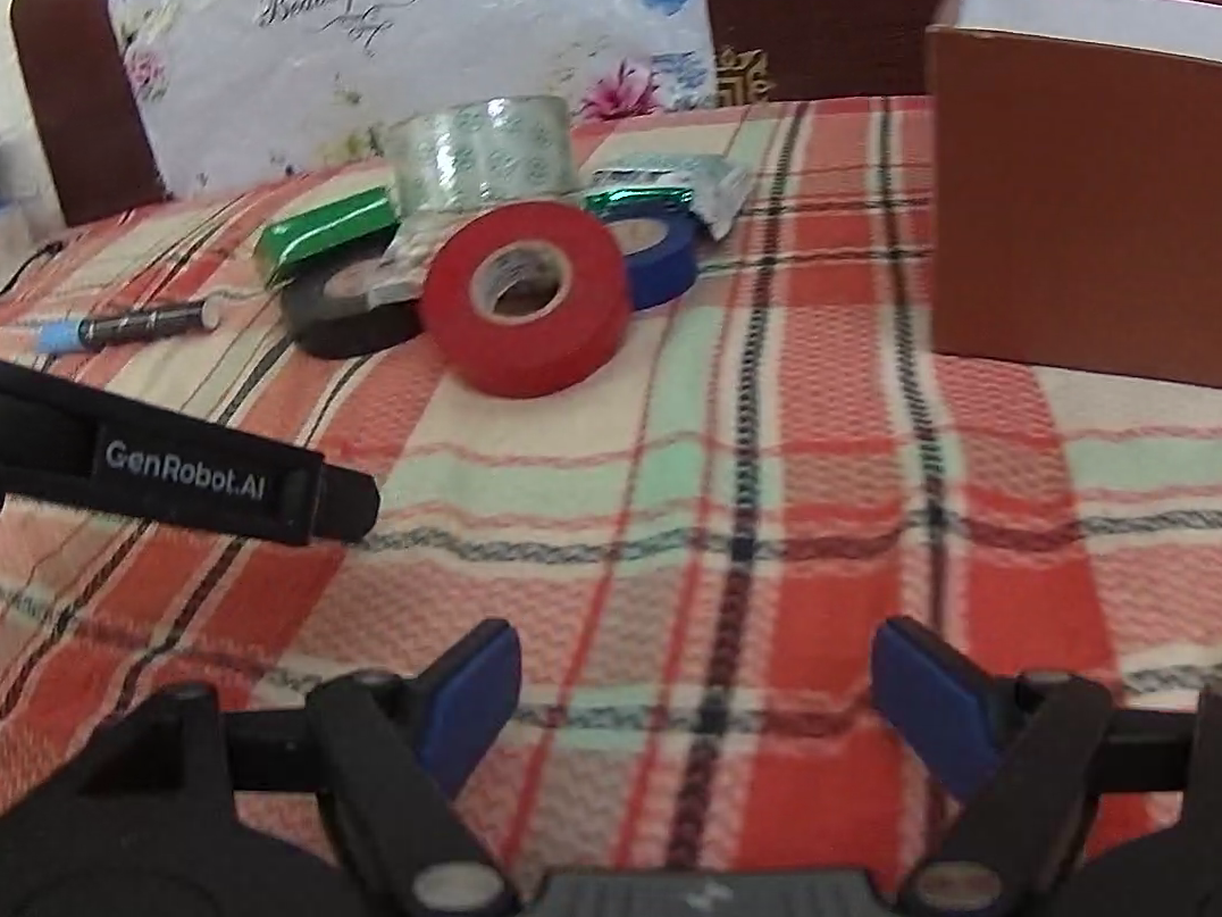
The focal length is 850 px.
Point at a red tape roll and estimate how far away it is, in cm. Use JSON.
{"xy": [525, 299], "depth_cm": 28.3}
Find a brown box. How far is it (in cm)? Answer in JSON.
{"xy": [1194, 176], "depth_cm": 17.6}
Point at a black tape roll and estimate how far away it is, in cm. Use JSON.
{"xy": [329, 315], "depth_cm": 29.6}
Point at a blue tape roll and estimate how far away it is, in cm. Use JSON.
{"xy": [658, 242], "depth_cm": 31.0}
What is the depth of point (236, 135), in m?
0.550
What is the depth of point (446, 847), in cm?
6.1
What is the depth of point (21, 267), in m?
0.498
